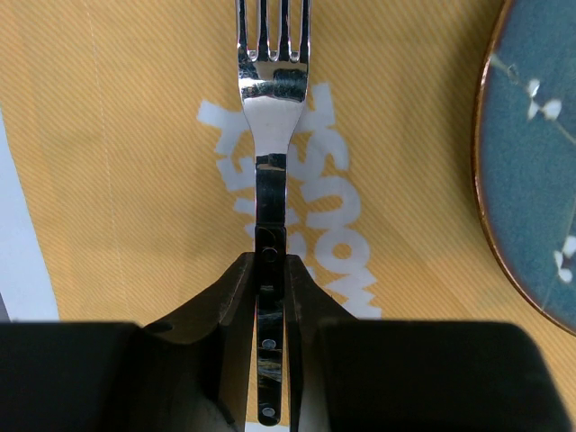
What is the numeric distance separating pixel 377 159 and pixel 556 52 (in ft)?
0.220

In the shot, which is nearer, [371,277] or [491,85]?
[491,85]

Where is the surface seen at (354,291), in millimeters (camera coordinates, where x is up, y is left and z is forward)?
(-34, -35, 175)

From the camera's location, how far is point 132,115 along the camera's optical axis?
150mm

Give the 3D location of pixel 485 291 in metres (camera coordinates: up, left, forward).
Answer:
(-0.033, -0.096, 0.167)

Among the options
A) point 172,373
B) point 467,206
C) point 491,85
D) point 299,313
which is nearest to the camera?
point 172,373

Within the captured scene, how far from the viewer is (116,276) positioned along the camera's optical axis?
0.605ft

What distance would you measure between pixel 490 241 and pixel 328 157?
7.0cm

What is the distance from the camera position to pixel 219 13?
13.1 centimetres

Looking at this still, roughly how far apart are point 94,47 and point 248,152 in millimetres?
75

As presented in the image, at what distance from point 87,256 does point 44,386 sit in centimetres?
17.1

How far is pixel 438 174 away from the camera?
14.7cm

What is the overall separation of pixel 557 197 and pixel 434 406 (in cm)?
14.2

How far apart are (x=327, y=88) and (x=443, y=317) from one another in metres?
0.124

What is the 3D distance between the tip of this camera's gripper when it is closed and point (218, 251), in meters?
0.035

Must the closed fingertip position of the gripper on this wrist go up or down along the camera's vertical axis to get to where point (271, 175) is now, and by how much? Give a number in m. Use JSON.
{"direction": "up", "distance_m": 0.034}

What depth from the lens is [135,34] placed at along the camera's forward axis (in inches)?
5.38

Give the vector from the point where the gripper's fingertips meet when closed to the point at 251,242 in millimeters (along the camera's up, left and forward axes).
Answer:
(7, 10, 18)

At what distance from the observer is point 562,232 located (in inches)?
5.43

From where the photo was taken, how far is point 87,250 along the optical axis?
180mm

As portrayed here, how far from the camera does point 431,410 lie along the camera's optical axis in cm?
2.9

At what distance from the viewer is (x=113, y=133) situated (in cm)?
15.4

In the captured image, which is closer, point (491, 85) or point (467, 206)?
point (491, 85)

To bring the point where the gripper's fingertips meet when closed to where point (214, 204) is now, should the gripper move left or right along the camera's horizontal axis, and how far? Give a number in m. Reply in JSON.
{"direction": "left", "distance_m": 0.027}

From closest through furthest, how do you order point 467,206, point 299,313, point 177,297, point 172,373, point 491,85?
point 172,373 < point 299,313 < point 491,85 < point 467,206 < point 177,297

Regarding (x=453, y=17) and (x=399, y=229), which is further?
(x=399, y=229)

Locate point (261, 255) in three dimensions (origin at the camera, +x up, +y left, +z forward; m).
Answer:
(-0.012, 0.009, 0.132)
